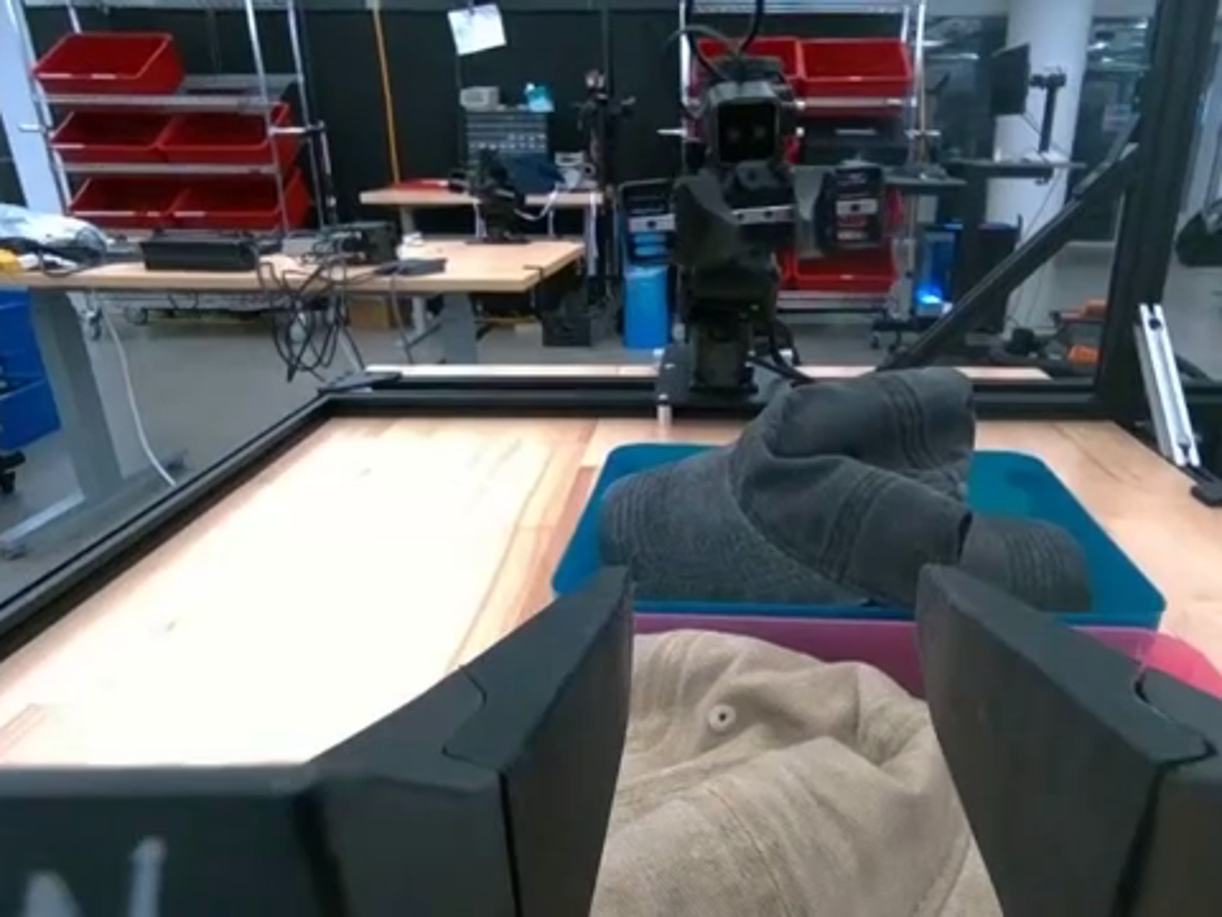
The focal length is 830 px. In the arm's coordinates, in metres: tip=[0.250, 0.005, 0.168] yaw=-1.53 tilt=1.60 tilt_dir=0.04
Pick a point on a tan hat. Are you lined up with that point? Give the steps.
Tan hat: pixel (739, 729)
Going straight down, the gripper lands: below the picture
Gap right in the picture ~ 0.002 m
Gap up in the picture ~ 0.130 m
Picture right, in the arm's axes = (cos(yaw), sin(yaw)) = (cos(-1.53), sin(-1.53)) = (0.041, -0.999)
Picture up, in the arm's axes = (-sin(yaw), cos(yaw)) = (0.999, 0.041)
Move = gap right * picture right + gap up * picture up = 0.002 * (0.041, -0.999) + 0.130 * (0.999, 0.041) = (0.130, 0.003) m
New position = tip + move = (0.250, 0.005) + (0.130, 0.003) = (0.380, 0.008) m
Length of the move = sqrt(0.130**2 + 0.003**2) = 0.130 m
Lined up (within 0.02 m)? 0.130 >= 0.02, so no
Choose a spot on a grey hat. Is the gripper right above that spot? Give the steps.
Grey hat: pixel (803, 518)
Going straight down, the gripper lands: below the picture
Gap right in the picture ~ 0.033 m
Gap up in the picture ~ 0.243 m
Picture right, in the arm's axes = (cos(yaw), sin(yaw)) = (cos(-1.53), sin(-1.53)) = (0.041, -0.999)
Picture up, in the arm's axes = (-sin(yaw), cos(yaw)) = (0.999, 0.041)
Move = gap right * picture right + gap up * picture up = 0.033 * (0.041, -0.999) + 0.243 * (0.999, 0.041) = (0.244, -0.023) m
New position = tip + move = (0.250, 0.005) + (0.244, -0.023) = (0.494, -0.018) m
Length of the move = sqrt(0.244**2 + (-0.023)**2) = 0.245 m
Lined up (within 0.02 m)? 0.245 >= 0.02, so no
